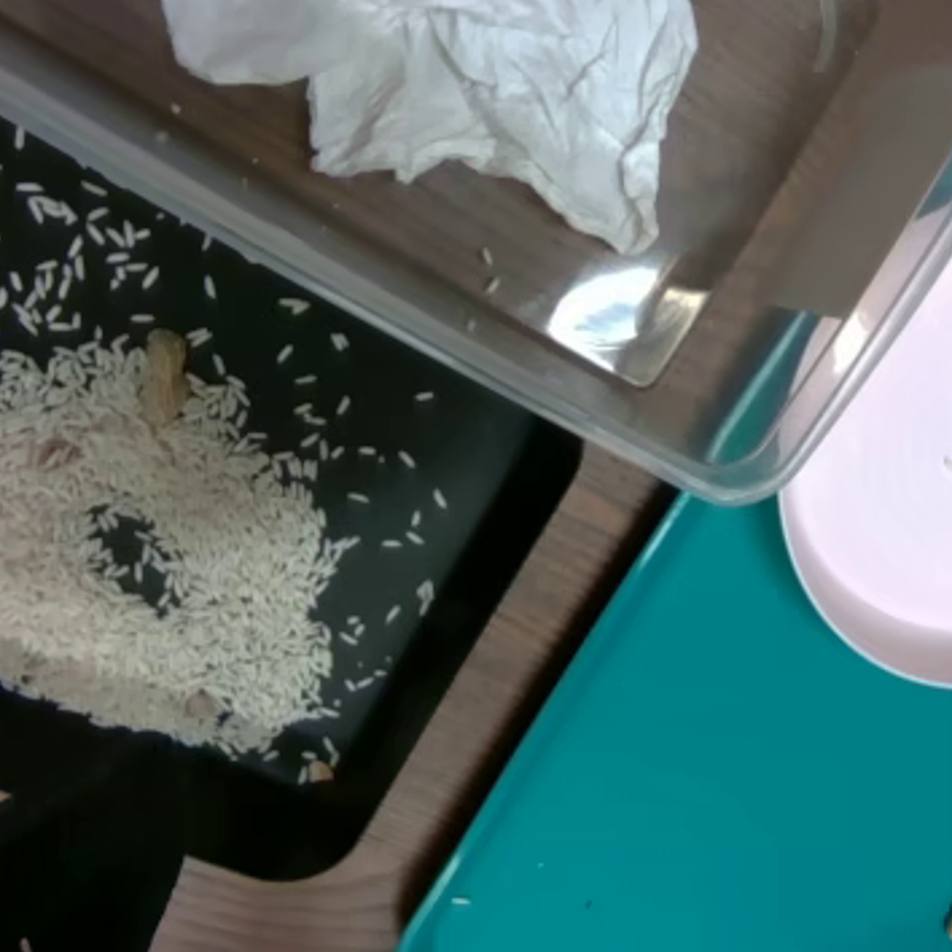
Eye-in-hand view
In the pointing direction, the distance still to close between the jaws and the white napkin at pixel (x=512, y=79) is 22 cm.
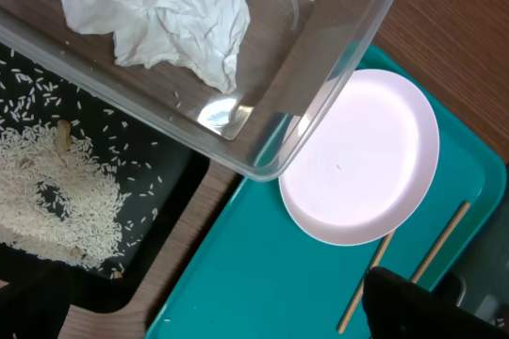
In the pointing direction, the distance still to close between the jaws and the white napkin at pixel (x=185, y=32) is 22 cm.
